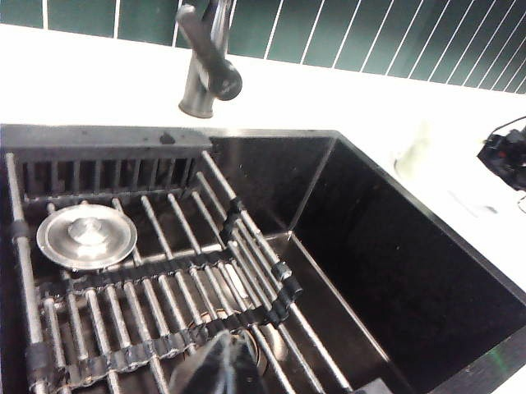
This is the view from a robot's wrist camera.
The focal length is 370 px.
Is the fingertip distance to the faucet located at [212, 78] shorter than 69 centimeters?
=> yes
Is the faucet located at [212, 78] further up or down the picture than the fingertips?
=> up
